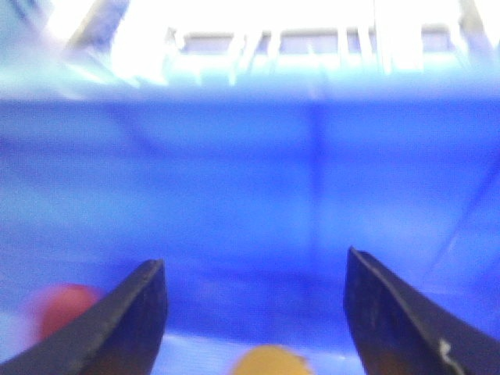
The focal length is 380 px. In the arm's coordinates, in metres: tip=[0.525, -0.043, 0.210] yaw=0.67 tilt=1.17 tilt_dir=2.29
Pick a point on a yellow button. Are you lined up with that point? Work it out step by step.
Yellow button: at (269, 362)
Going straight down, the gripper lands at: (277, 366)
Gap right in the picture ≈ -0.003 m
Gap up in the picture ≈ 0.001 m
Picture right, in the arm's axes = (cos(yaw), sin(yaw)) = (cos(0.67), sin(0.67)) = (0.784, 0.621)
Picture up, in the arm's axes = (-sin(yaw), cos(yaw)) = (-0.621, 0.784)
Move = gap right × picture right + gap up × picture up = -0.003 × (0.784, 0.621) + 0.001 × (-0.621, 0.784) = (-0.003, -0.001) m
New position = tip + move = (0.525, -0.043) + (-0.003, -0.001) = (0.522, -0.044) m
Length of the move = √((-0.003)² + (-0.001)²) = 0.003 m
Lined up (within 0.02 m)? 0.003 < 0.02, so yes
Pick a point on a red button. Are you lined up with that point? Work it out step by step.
Red button: at (58, 308)
Going straight down, the gripper lands at: (277, 366)
Gap right in the picture ≈ -0.106 m
Gap up in the picture ≈ 0.033 m
Picture right, in the arm's axes = (cos(yaw), sin(yaw)) = (cos(0.67), sin(0.67)) = (0.784, 0.621)
Picture up, in the arm's axes = (-sin(yaw), cos(yaw)) = (-0.621, 0.784)
Move = gap right × picture right + gap up × picture up = -0.106 × (0.784, 0.621) + 0.033 × (-0.621, 0.784) = (-0.104, -0.040) m
New position = tip + move = (0.525, -0.043) + (-0.104, -0.040) = (0.421, -0.083) m
Length of the move = √((-0.104)² + (-0.040)²) = 0.111 m
Lined up (within 0.02 m)? 0.111 ≥ 0.02, so no
